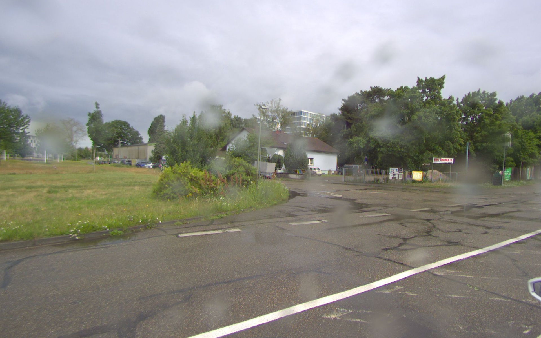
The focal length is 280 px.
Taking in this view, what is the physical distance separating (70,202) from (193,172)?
3868 mm

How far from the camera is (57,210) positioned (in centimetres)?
740

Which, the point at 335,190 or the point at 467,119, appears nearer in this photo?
the point at 335,190

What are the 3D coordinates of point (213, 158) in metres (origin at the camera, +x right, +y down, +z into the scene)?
(-3.05, -0.62, 14.20)

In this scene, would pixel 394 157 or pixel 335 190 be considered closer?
pixel 335 190

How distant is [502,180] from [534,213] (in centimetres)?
2404

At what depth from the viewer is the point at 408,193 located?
17363 millimetres

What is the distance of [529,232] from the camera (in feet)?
23.4

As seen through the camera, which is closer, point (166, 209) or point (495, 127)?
point (166, 209)

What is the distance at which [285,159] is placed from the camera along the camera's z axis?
115ft

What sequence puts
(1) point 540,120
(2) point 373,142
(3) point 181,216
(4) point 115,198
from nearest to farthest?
(3) point 181,216 < (4) point 115,198 < (2) point 373,142 < (1) point 540,120

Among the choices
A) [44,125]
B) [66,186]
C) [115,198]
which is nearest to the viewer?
[115,198]

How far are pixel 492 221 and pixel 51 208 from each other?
13.0 meters

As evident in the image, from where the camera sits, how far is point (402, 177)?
2648 centimetres

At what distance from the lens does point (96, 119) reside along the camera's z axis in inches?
1046

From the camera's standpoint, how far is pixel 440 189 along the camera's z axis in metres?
21.3

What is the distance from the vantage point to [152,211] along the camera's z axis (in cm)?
745

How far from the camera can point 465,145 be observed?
91.4ft

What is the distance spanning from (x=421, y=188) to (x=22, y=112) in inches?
1703

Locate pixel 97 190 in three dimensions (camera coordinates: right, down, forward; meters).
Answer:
(-7.07, 0.77, 11.19)

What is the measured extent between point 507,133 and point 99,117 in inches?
1804

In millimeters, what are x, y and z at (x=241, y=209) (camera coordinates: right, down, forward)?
(-1101, 1320, 9953)

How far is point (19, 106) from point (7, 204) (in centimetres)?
3442
